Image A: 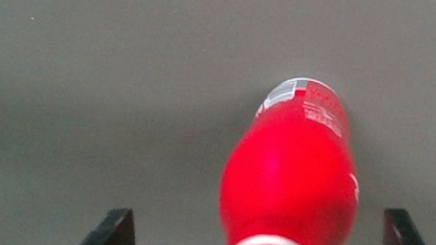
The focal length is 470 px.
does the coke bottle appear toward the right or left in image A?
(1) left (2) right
2
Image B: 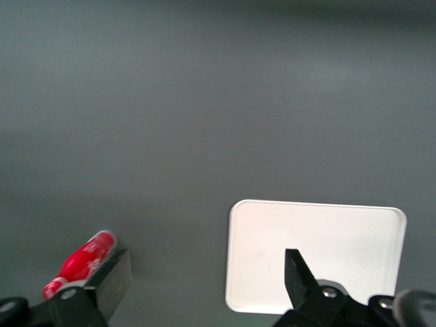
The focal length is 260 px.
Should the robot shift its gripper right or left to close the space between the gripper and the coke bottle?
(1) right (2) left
2
